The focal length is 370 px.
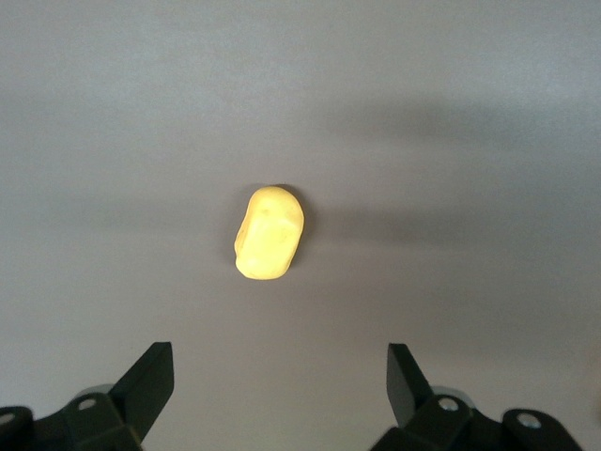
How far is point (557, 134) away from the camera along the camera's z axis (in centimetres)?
32.0

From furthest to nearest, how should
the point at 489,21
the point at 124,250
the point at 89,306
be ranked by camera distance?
1. the point at 89,306
2. the point at 124,250
3. the point at 489,21

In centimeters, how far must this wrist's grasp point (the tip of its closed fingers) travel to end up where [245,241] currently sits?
17.3

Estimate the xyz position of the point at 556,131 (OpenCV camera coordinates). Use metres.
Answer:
(0.224, -0.087, 0.319)

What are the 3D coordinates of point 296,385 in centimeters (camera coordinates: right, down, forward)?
(-0.8, 18.6, 43.2)

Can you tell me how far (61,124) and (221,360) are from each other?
0.984 feet

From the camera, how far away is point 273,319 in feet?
1.326

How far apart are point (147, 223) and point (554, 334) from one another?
44.6 centimetres

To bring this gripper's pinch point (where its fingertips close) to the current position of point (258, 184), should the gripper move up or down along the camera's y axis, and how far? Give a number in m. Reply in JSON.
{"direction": "up", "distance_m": 0.106}

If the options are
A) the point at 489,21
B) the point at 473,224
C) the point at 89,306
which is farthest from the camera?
the point at 89,306

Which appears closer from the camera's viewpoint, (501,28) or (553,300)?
(501,28)

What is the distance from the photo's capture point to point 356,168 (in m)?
0.345

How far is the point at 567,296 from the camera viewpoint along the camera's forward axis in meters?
0.370

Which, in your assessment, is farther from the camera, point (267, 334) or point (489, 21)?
point (267, 334)

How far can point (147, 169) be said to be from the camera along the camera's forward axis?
357mm

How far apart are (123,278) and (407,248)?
0.307 meters

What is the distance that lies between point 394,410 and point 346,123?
10.00 inches

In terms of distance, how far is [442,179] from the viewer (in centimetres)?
34.0

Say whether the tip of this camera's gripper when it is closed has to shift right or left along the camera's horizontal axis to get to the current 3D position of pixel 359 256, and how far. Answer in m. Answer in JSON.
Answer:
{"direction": "right", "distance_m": 0.067}

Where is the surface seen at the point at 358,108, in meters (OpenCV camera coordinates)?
(0.049, -0.108, 0.325)

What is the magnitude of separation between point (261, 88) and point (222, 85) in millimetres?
36

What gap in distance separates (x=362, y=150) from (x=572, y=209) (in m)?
0.207

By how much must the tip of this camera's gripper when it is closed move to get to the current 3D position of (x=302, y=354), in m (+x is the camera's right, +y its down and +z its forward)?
(0.010, 0.081, 0.252)

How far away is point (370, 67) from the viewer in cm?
31.2

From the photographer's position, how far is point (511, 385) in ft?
1.351

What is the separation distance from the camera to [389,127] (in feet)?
1.080
